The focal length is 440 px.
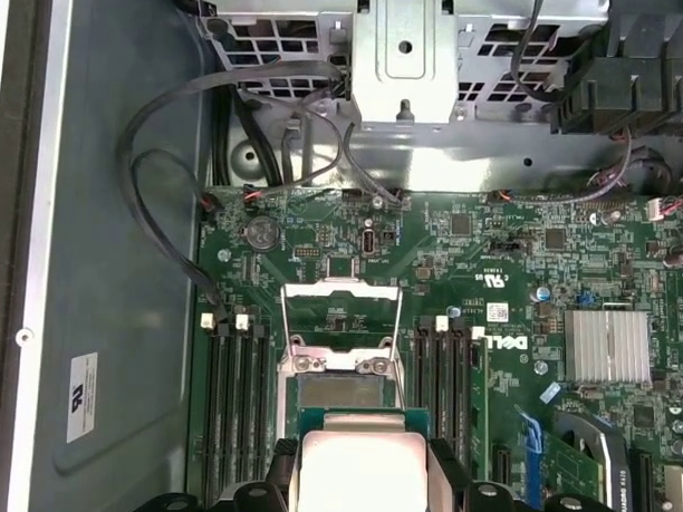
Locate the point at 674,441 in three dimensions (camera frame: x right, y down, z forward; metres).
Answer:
(0.197, 0.110, 0.256)

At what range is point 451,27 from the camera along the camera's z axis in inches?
7.95

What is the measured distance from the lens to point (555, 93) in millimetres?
251

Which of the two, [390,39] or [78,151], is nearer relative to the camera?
[78,151]

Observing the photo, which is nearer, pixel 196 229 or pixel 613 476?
pixel 613 476

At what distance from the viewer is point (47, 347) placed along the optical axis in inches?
5.06

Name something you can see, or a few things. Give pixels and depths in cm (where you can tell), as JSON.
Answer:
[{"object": "silver finned heatsink", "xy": [609, 346], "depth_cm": 25.3}, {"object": "green motherboard", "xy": [487, 249], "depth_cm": 27.2}, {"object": "cpu cover", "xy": [342, 288]}]

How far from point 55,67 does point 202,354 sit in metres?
0.178

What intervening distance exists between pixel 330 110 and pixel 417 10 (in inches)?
4.13

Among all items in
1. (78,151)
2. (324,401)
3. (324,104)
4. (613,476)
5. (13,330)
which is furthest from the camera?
(324,104)

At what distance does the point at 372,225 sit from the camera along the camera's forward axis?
0.874 feet

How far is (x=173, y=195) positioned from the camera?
0.787ft

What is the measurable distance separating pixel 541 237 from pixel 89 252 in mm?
244

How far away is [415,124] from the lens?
7.92 inches

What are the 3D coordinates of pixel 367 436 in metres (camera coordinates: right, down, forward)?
(0.008, 0.058, 0.140)

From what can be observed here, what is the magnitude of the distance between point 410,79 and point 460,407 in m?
0.182

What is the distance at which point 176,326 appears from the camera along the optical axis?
249 mm

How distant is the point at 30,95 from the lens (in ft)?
0.423
